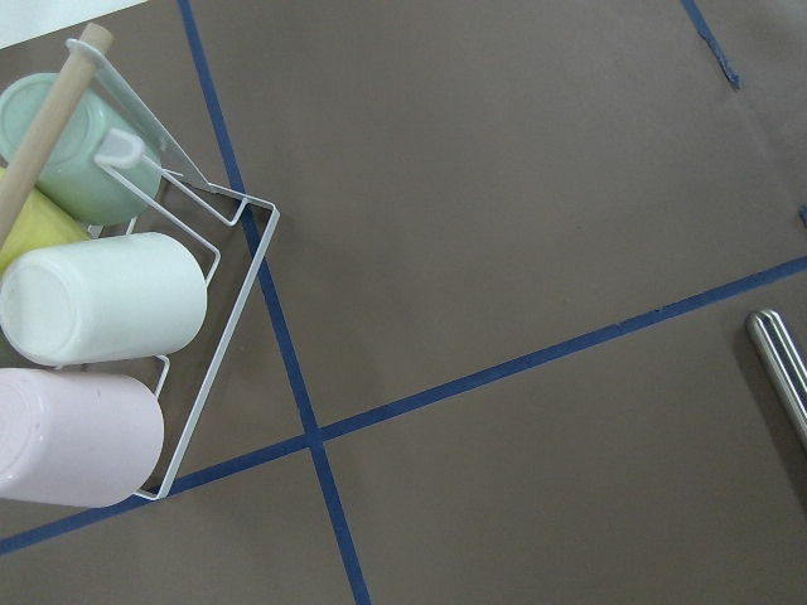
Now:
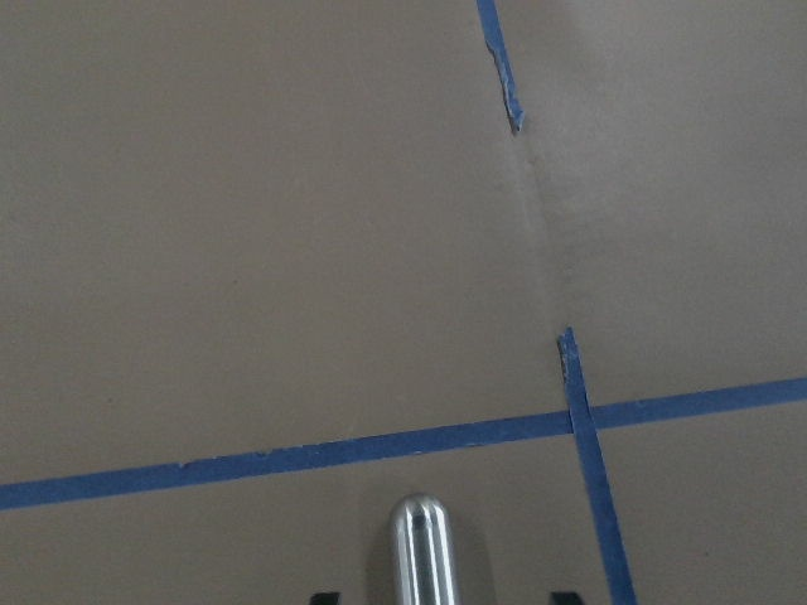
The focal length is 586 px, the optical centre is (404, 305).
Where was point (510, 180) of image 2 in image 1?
[743, 122]
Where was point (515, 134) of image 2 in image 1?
[736, 91]
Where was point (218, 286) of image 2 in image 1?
[597, 224]
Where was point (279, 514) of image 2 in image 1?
[679, 338]
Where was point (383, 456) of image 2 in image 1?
[724, 297]
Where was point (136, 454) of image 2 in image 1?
[590, 324]
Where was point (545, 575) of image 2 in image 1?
out of view
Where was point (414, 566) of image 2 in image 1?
[770, 344]
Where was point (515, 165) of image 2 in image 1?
[744, 112]
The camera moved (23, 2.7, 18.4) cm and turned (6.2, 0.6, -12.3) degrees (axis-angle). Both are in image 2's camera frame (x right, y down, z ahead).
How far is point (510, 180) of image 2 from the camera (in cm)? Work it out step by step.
Same point in image 1: (743, 122)
Lens distortion: small
With the camera's turn undone = (743, 122) rotated by (-6.2, -0.6, 12.3) degrees = (752, 263)
Parallax in x = 752 - 510 = 242 px
Pixels from centre = 752 - 404 = 348 px
Depth = (focal length * move right - pixels from centre * move ahead) / parallax = (586 * 23 - 348 * 18.4) / 242 = (13478 - 6403.2) / 242 = 7074.8 / 242 = 29.2 cm
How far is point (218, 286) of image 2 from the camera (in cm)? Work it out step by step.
Same point in image 1: (597, 224)
Lens distortion: small
With the camera's turn undone = (597, 224) rotated by (-6.2, -0.6, 12.3) degrees = (595, 329)
Parallax in x = 595 - 218 = 377 px
Pixels from centre = 595 - 404 = 191 px
Depth = (focal length * move right - pixels from centre * move ahead) / parallax = (586 * 23 - 191 * 18.4) / 377 = (13478 - 3514.4) / 377 = 9963.6 / 377 = 26.4 cm
